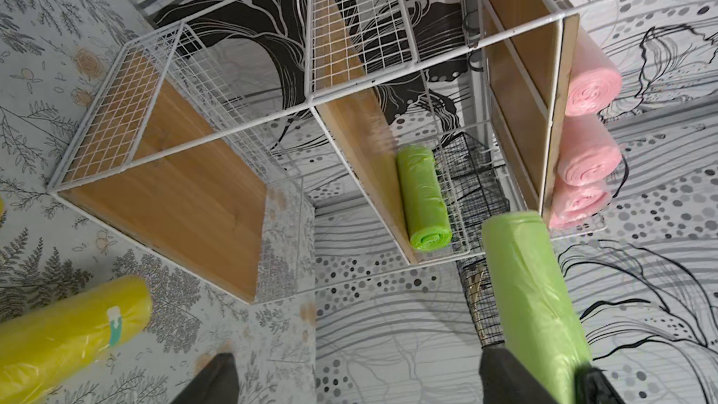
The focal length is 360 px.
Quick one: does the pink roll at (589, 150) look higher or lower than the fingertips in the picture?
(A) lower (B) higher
B

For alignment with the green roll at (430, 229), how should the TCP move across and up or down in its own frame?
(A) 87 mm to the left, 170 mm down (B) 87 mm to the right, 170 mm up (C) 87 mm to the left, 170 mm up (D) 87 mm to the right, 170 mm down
D

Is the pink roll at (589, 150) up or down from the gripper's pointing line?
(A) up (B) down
B

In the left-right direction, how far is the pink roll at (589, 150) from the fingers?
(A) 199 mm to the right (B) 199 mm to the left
A

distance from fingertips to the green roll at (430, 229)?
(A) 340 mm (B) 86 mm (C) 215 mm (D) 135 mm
A

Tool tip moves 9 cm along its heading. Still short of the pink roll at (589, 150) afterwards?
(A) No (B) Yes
B

